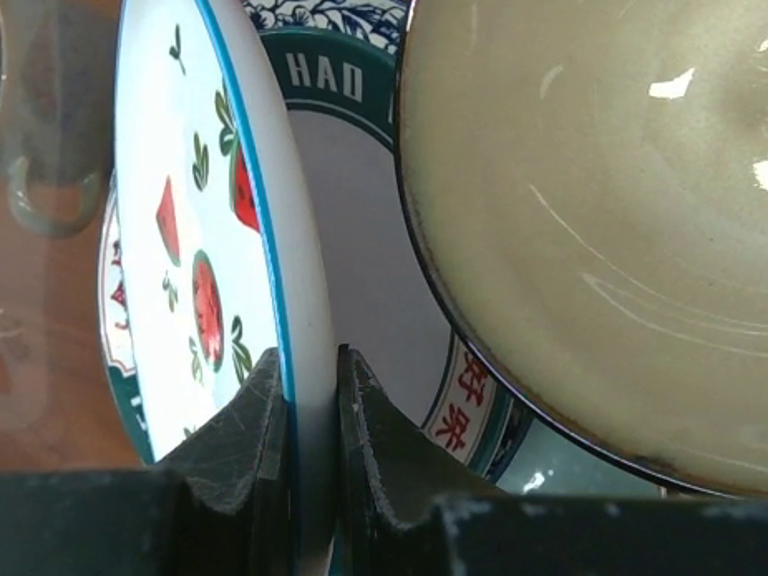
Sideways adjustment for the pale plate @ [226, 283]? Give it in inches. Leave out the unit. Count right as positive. -1.1
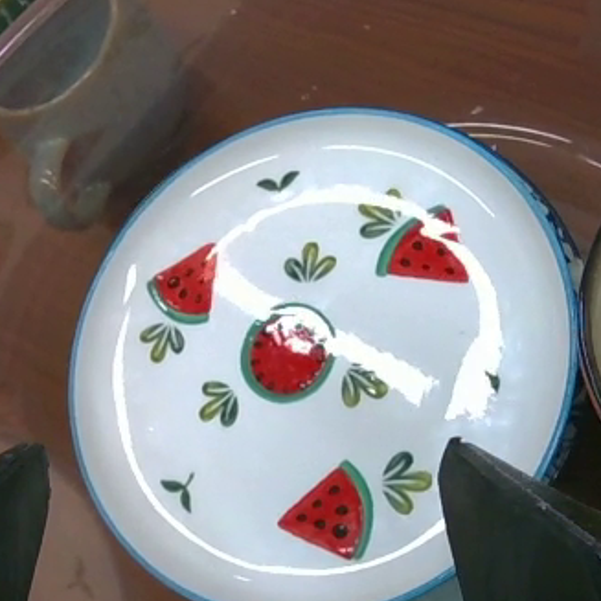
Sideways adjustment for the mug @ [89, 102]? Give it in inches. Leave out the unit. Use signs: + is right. -2.6
